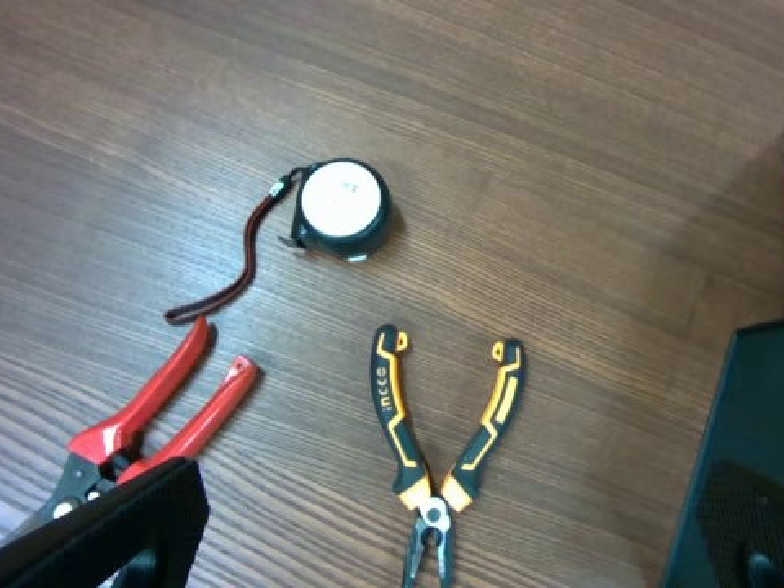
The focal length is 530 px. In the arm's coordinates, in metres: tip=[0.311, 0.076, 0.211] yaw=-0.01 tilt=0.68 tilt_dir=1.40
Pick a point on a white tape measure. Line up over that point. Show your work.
White tape measure: pixel (340, 204)
Spot straight below the gripper: (405, 435)
Offset right in the image ≈ -0.041 m
Offset up in the image ≈ 0.127 m
Image right, in the arm's axes = (cos(yaw), sin(yaw)) = (cos(-0.01), sin(-0.01)) = (1.000, -0.010)
Image up, in the arm's axes = (-sin(yaw), cos(yaw)) = (0.010, 1.000)
Move = offset right × image right + offset up × image up = -0.041 × (1.000, -0.010) + 0.127 × (0.010, 1.000) = (-0.040, 0.127) m
New position = tip + move = (0.311, 0.076) + (-0.040, 0.127) = (0.271, 0.203) m
Length of the move = √((-0.040)² + 0.127²) = 0.133 m
Lined up to begin with (within 0.02 m)? 0.133 ≥ 0.02, so no
